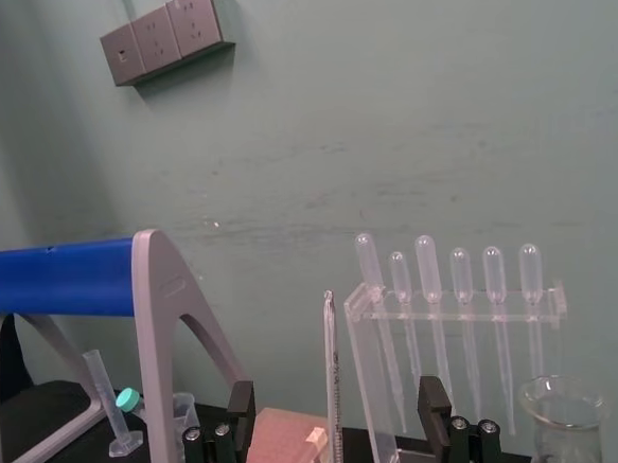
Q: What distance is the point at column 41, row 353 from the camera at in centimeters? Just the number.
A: 119.8
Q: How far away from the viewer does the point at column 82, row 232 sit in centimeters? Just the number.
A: 102.9
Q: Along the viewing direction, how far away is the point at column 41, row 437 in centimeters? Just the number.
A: 57.7
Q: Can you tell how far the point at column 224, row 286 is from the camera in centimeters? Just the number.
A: 86.2
